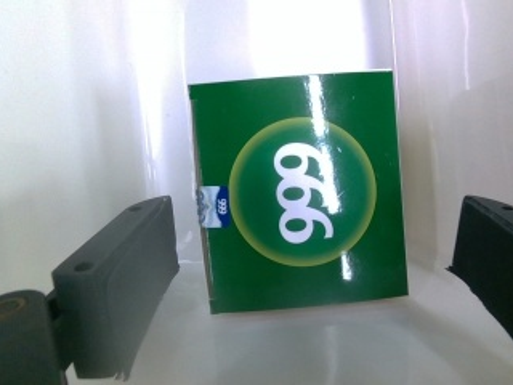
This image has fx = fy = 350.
Prompt: How far away does the green box sit from the point where this was shot?
1) 338 millimetres
2) 207 millimetres
3) 127 millimetres
Response: 3

Prompt: From this photo, how wide is the green box?
1) 38 millimetres
2) 73 millimetres
Response: 2

